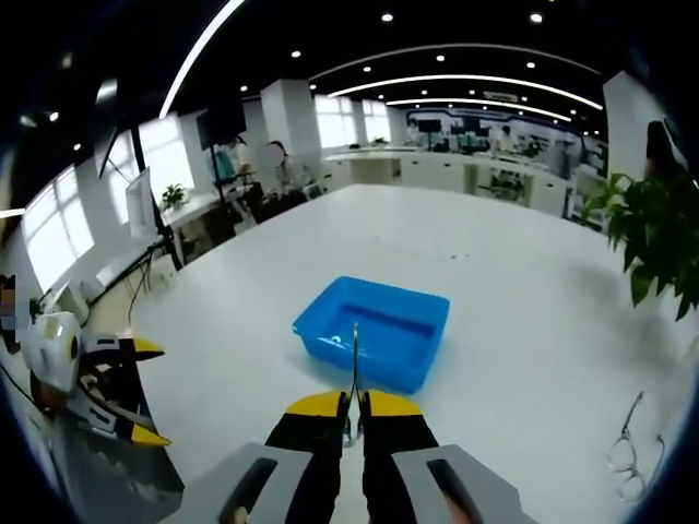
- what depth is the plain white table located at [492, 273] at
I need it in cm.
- 39.1 centimetres
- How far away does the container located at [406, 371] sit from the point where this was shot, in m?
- 0.207 metres
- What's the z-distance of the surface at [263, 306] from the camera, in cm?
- 39.2 centimetres
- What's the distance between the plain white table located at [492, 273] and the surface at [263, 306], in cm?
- 43.5 centimetres
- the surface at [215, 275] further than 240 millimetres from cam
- yep
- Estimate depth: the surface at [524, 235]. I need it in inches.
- 20.0 inches
